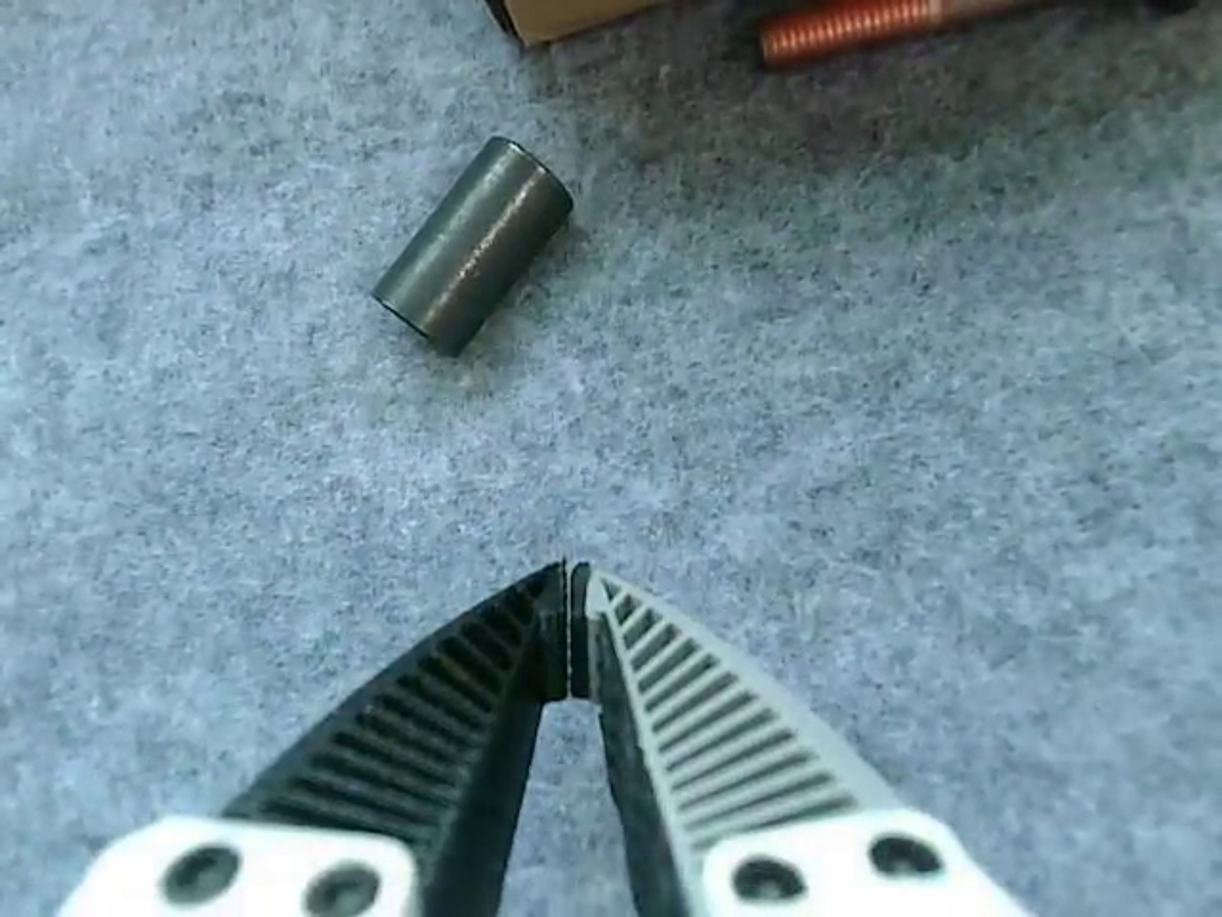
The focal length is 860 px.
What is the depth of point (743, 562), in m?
0.14
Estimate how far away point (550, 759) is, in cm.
13.9
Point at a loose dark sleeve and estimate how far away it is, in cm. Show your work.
Pixel: (474, 241)
Edge pixels: (412, 325), (541, 162)
Apparent size = sqrt((541 - 412)^2 + (325 - 162)^2) = 208 px
Physical size ≈ 3.3 cm
Distance from the camera = focal length * physical size / apparent size = 860 * 3.3 / 208 = 13.6 cm
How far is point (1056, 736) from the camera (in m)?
0.13
